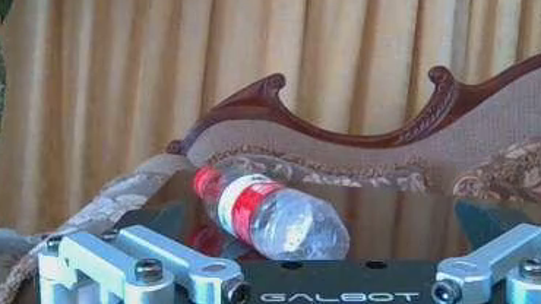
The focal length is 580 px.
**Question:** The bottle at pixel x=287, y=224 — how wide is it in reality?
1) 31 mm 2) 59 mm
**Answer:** 2

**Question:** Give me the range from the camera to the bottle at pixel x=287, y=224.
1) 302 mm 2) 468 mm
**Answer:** 2

